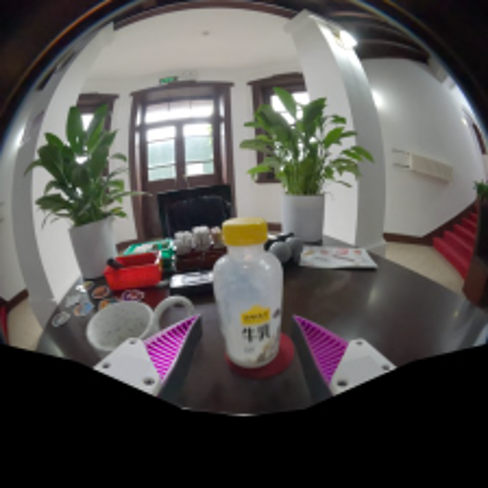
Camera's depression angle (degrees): 18 deg
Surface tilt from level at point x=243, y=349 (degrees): 88 deg
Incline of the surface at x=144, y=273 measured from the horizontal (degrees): 90 deg
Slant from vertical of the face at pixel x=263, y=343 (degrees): 1 deg
